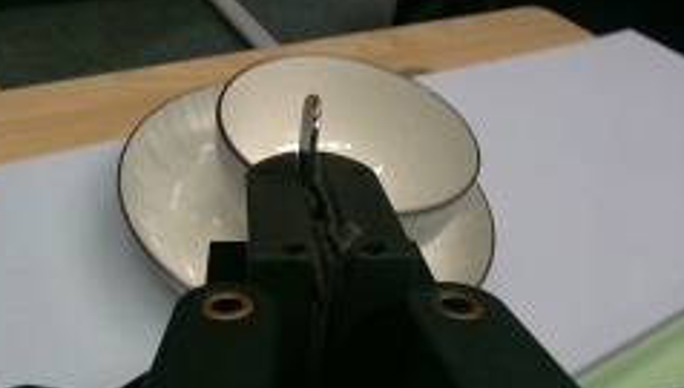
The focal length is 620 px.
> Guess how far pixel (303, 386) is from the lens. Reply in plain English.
The depth is 8.5 cm.
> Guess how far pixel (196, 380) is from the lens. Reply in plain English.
The depth is 6.0 cm.
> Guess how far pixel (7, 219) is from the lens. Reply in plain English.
The depth is 27.6 cm.
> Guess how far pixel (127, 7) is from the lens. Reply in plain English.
The depth is 171.8 cm.
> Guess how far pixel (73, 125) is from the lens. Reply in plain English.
The depth is 36.7 cm.
